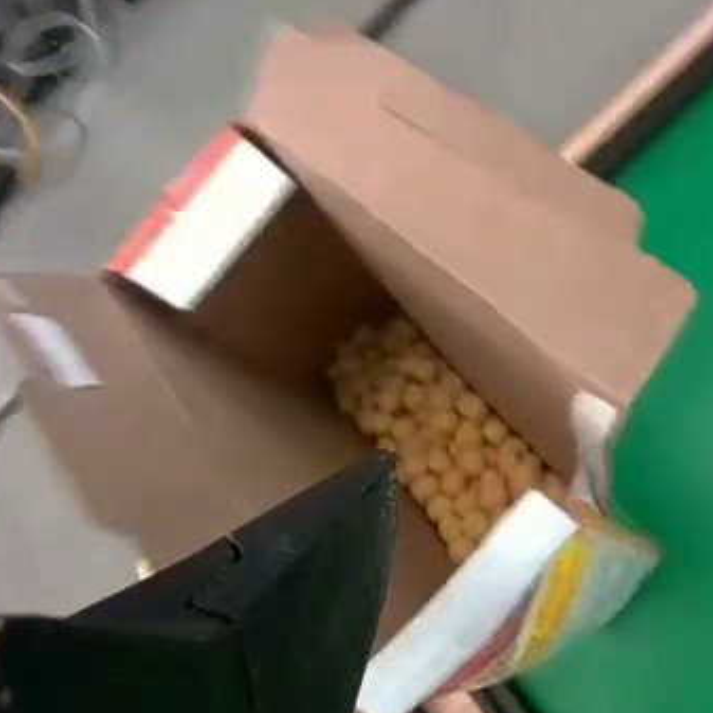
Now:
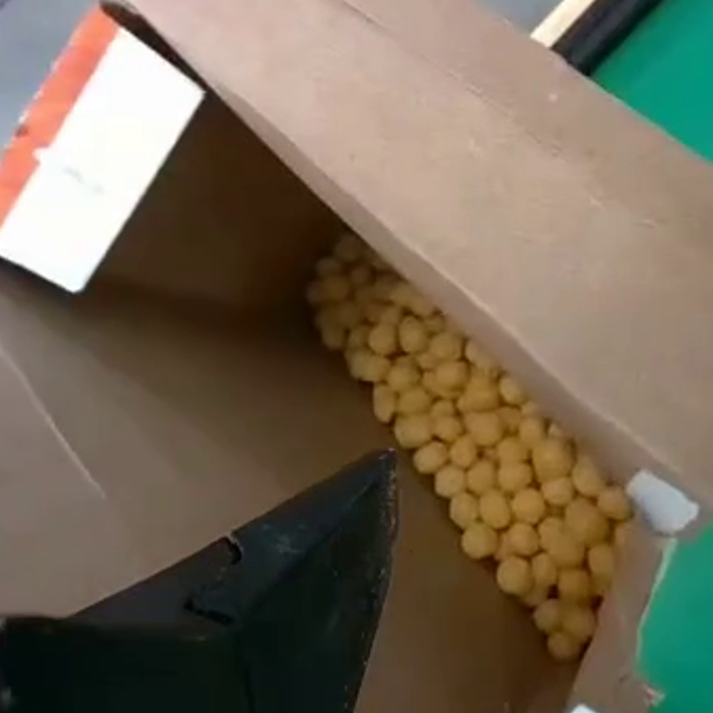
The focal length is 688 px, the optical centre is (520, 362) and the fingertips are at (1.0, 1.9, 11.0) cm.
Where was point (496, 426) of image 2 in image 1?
[479, 460]
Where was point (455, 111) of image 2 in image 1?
[470, 180]
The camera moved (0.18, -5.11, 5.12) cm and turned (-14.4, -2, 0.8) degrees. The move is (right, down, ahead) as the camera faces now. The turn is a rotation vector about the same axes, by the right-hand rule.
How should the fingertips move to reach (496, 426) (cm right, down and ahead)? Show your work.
In image 1: (479, 460)
Lens distortion: small
Corrected for the turn = (479, 460) rotated by (14.4, 2, -0.8) degrees = (503, 286)
Parallax in y = 286 − 426 = -140 px
Pixels from centre = 286 − 362 = -76 px
Depth = (focal length × move down − pixels from centre × move ahead) / parallax = (688 × (-5.11) − (-76) × 5.12) / (-140) = (-3515.68 − (-389.12)) / (-140) = -3126.56 / (-140) = 22.3 cm
Right of the camera = (x − centre x) × depth / focal length = (496 − 520) × 22.3 / 688 = -0.8 cm
Down from the camera = (y − centre y) × depth / focal length = (426 − 362) × 22.3 / 688 = 2.1 cm
From the fingertips = (right, down, depth) − fingertips = (-0.8, 2.1, 22.3) − (1.0, 1.9, 11.0) = (-1.8, 0.2, 11.3) cm
Is that point where the fingertips would close? no
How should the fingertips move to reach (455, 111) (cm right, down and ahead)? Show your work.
In image 1: (470, 180)
Lens distortion: small
Corrected for the turn = (470, 180) rotated by (14.4, 2, -0.8) degrees = (486, -21)
Parallax in y = -21 − 111 = -132 px
Pixels from centre = -21 − 362 = -383 px
Depth = (focal length × move down − pixels from centre × move ahead) / parallax = (688 × (-5.11) − (-383) × 5.12) / (-132) = (-3515.68 − (-1960.96)) / (-132) = -1554.72 / (-132) = 11.8 cm
Right of the camera = (x − centre x) × depth / focal length = (455 − 520) × 11.8 / 688 = -1.1 cm
Down from the camera = (y − centre y) × depth / focal length = (111 − 362) × 11.8 / 688 = -4.3 cm
From the fingertips = (right, down, depth) − fingertips = (-1.1, -4.3, 11.8) − (1.0, 1.9, 11.0) = (-2.1, -6.2, 0.8) cm
Is that point where the fingertips would close? no
